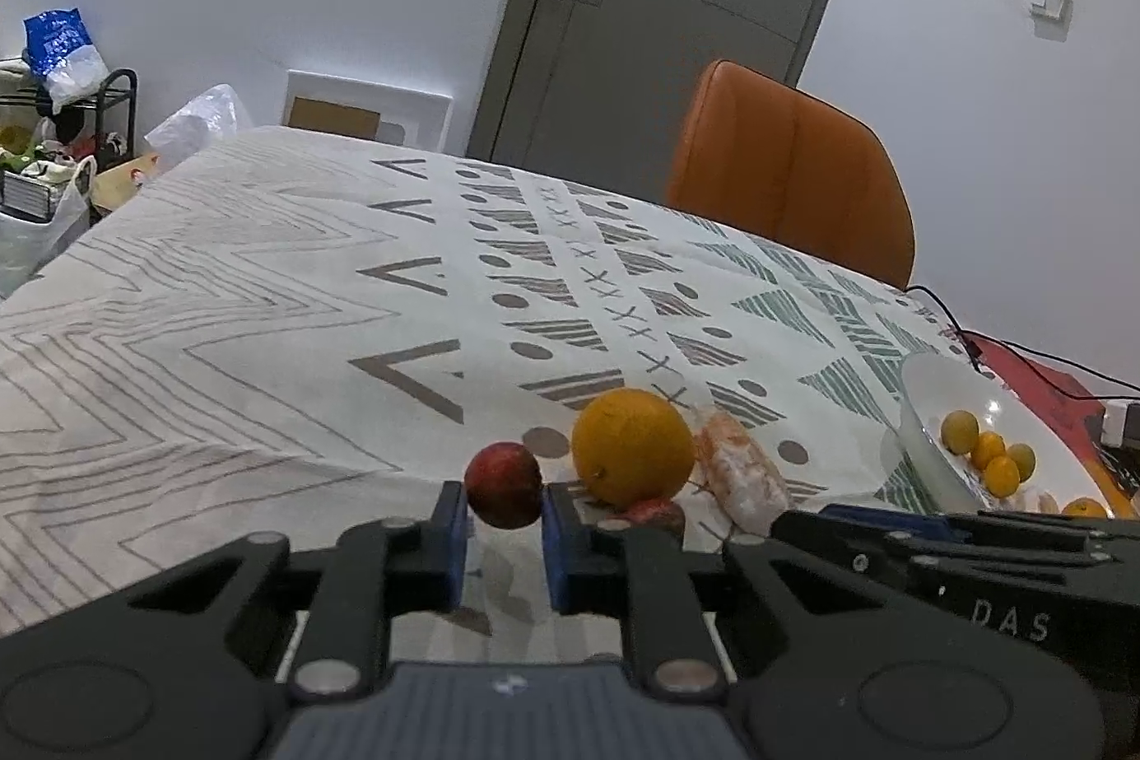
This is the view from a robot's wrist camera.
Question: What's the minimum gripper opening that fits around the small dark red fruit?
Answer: 0.020 m.

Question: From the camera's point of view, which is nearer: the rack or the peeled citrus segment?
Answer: The peeled citrus segment.

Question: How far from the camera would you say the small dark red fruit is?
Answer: 0.148 m.

